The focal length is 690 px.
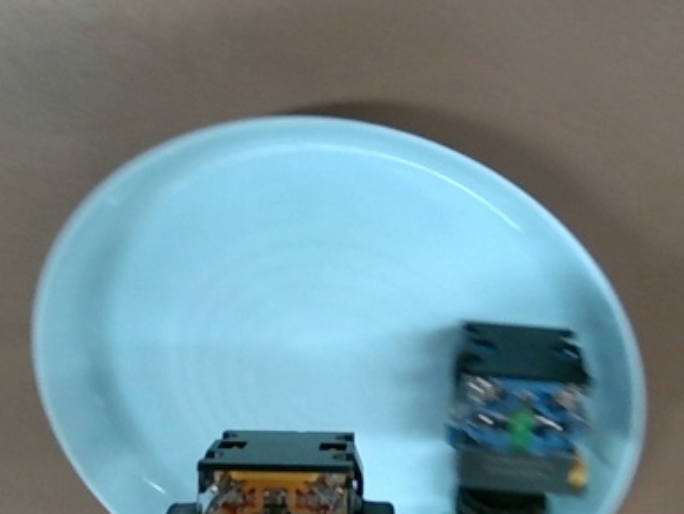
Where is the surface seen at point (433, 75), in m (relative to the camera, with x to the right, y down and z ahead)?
(0.024, -0.047, 0.180)

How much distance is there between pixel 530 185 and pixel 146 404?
147 mm

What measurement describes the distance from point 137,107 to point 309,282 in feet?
0.23

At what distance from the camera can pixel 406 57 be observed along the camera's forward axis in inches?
7.05

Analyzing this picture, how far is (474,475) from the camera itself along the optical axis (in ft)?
0.62

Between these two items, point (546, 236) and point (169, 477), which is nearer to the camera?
point (546, 236)

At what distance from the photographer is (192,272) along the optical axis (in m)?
0.21

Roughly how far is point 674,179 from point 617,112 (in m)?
0.02

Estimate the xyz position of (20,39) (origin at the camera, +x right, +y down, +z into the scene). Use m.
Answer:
(-0.091, -0.061, 0.193)

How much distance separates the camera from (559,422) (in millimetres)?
184

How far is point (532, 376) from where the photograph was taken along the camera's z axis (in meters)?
0.18

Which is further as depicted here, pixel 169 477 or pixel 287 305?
pixel 169 477

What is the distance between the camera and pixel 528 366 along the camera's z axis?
18.6 centimetres

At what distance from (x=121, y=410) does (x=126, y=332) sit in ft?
0.10

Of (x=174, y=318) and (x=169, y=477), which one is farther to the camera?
(x=169, y=477)

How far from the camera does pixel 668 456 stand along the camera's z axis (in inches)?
8.50

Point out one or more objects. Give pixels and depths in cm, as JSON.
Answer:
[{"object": "blue plate", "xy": [284, 295], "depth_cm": 21.0}, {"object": "blue switch", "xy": [518, 413], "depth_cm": 18.3}]

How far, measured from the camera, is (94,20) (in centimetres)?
18.8
